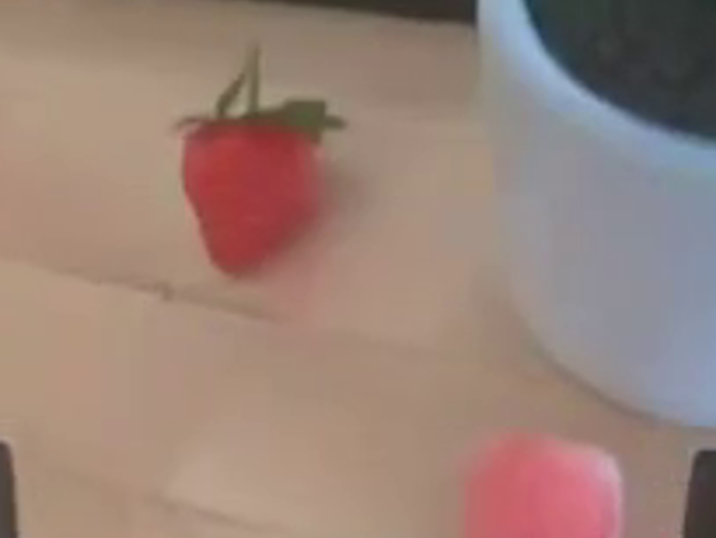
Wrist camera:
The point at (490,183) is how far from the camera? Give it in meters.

0.269 m

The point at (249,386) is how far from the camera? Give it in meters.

0.245 m

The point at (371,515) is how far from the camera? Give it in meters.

0.223 m

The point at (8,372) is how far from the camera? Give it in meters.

0.256 m

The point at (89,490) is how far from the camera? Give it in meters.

0.235 m

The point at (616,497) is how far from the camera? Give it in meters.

0.205 m

